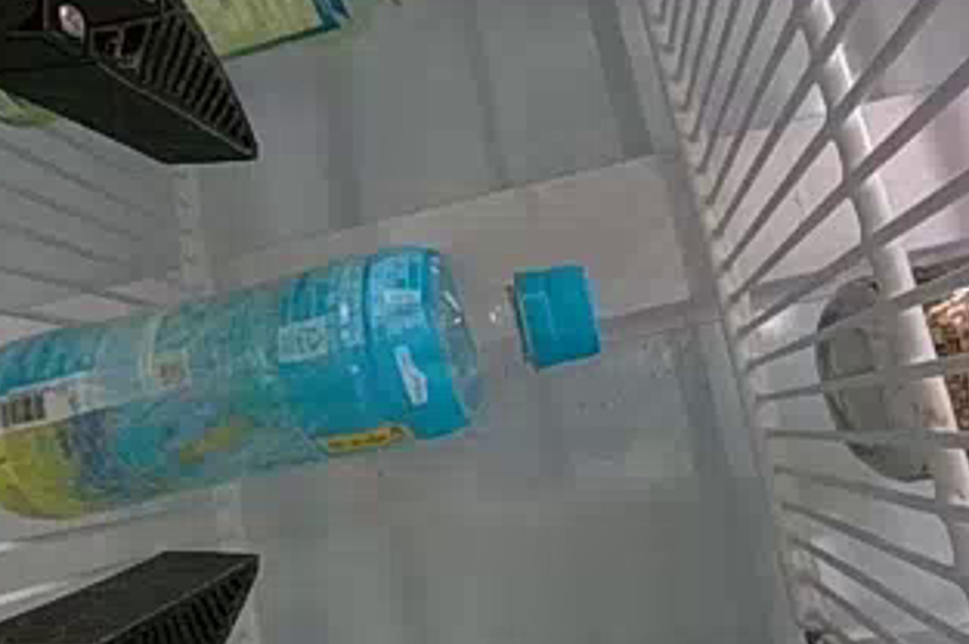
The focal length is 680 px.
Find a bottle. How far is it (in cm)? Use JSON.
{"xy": [314, 366], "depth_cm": 19.2}
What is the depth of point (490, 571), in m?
0.372
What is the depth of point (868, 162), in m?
0.163
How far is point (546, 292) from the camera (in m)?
0.202
